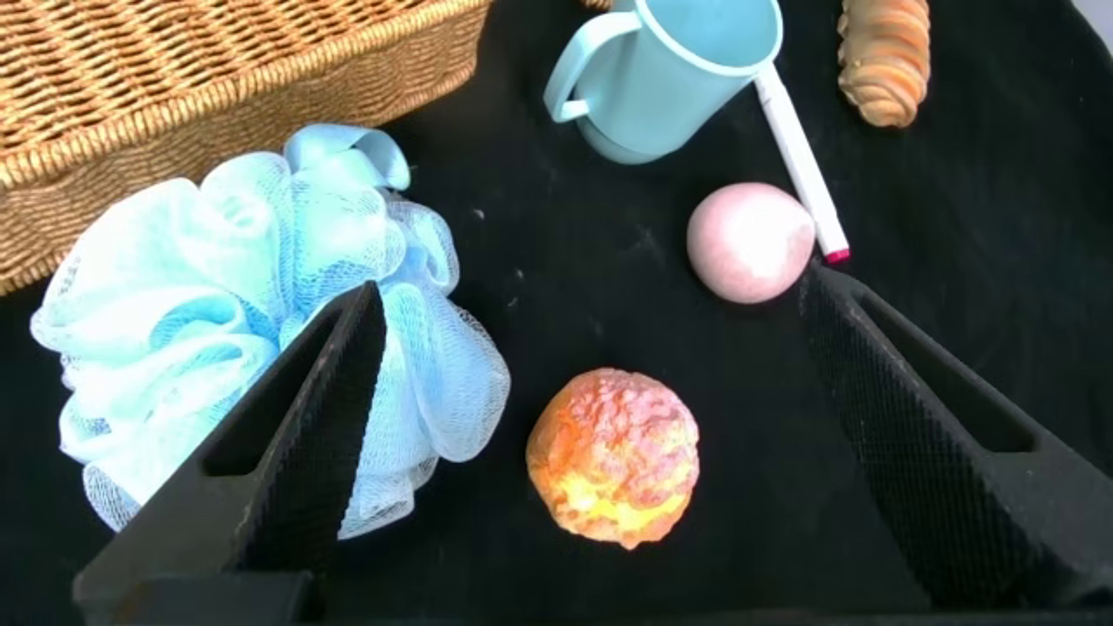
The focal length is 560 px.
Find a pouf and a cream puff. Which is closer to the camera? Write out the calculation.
Pouf: at (244, 331), depth ≈ 14.8 cm
Cream puff: at (613, 458), depth ≈ 22.3 cm
Depths: 14.8 < 22.3
Answer: pouf
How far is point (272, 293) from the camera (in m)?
0.156
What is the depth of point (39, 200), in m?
0.186
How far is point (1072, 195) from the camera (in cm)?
47.0
